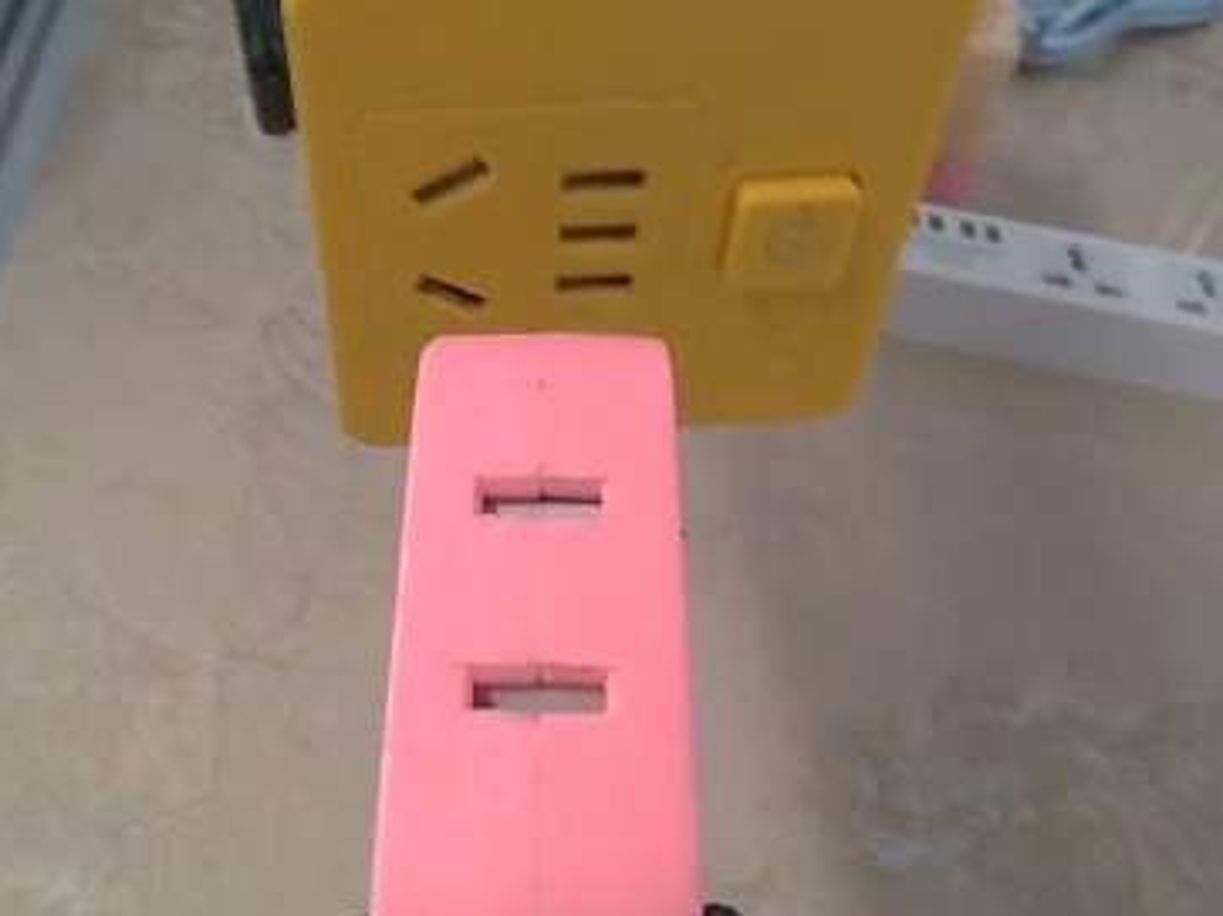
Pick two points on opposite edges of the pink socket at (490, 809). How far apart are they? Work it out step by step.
Actual size ≈ 1.6 cm
Opposite edges: (380, 809), (694, 809)
Apparent size = 694 - 380 = 314 px
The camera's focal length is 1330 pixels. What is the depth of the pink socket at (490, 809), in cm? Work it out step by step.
Depth = focal length · actual size / apparent size = 1330 · 1.6 / 314 = 6.8 cm
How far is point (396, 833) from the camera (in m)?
0.066
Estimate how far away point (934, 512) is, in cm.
43.5
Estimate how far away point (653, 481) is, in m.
0.078
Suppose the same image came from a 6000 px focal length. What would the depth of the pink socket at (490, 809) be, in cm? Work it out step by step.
Depth = focal length · actual size / apparent size = 6000 · 1.6 / 314 = 30.6 cm
